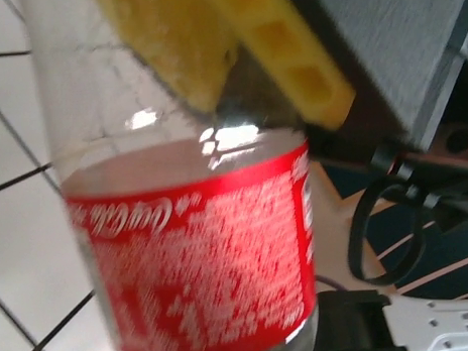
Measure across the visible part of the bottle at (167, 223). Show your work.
Real span ~ 5.8 cm
Edges: (78, 241), (310, 195)
Apparent span = sqrt((310 - 78)**2 + (241 - 195)**2) = 237 px
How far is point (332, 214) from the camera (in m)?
0.632
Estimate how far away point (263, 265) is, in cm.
9.1
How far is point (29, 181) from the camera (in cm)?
30.1
